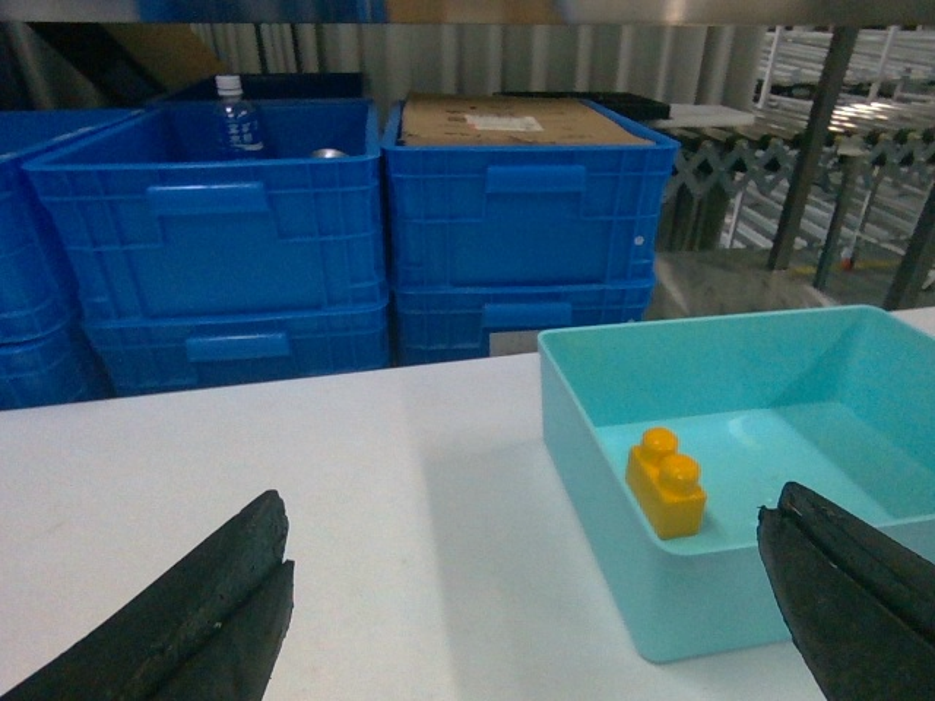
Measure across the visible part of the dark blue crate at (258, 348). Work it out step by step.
Physical size: about 30.6 cm
Opposite edges: (103, 359), (387, 340)
Apparent size = sqrt((387 - 103)^2 + (359 - 340)^2) = 285 px
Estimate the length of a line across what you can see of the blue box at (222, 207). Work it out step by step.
Physical size: about 30.5 cm
Opposite edges: (53, 217), (378, 199)
Apparent size = sqrt((378 - 53)^2 + (217 - 199)^2) = 325 px
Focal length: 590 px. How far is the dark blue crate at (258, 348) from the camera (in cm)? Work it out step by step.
Depth = focal length * physical size / apparent size = 590 * 30.6 / 285 = 63.3 cm
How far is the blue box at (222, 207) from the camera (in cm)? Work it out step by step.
Depth = focal length * physical size / apparent size = 590 * 30.5 / 325 = 55.4 cm
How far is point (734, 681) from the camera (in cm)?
33.4
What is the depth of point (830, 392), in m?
0.575
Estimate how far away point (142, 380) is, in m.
0.655
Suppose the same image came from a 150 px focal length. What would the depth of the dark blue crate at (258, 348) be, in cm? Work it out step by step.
Depth = focal length * physical size / apparent size = 150 * 30.6 / 285 = 16.1 cm
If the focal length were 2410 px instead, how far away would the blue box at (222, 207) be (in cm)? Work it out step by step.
Depth = focal length * physical size / apparent size = 2410 * 30.5 / 325 = 226.2 cm
